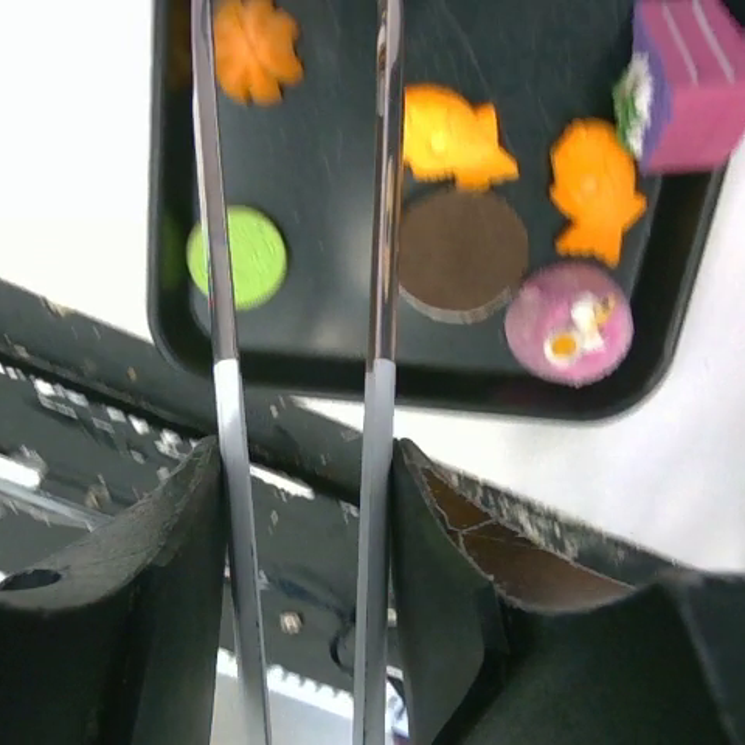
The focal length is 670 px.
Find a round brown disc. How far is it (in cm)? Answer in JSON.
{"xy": [463, 247], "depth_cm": 28.2}
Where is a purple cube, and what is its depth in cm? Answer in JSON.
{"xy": [688, 93], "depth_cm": 23.9}
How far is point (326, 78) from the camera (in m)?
0.288
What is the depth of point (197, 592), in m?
0.097
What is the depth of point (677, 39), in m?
0.258
